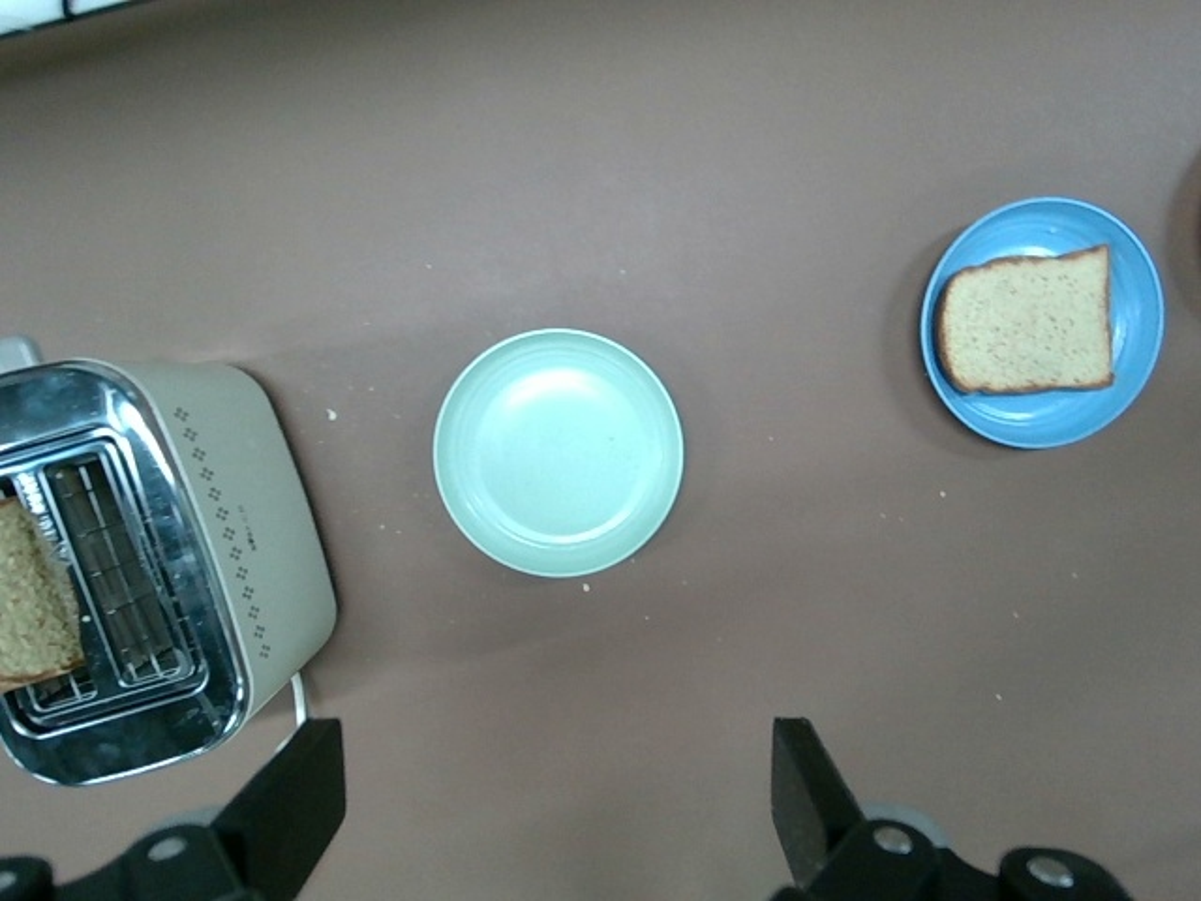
Ignore everything else; how wide is the mint-green plate seen at (558, 451)?
1. 0.105 m
2. 0.200 m
3. 0.055 m

2

How far off is the mint-green plate seen at (558, 451) from the blue plate seen at (1042, 417)?
1. 0.405 m
2. 0.670 m
3. 0.148 m
4. 0.245 m

1

Please tell me whether the toaster or the mint-green plate seen at (558, 451) is farther from the camera.
1. the mint-green plate
2. the toaster

1

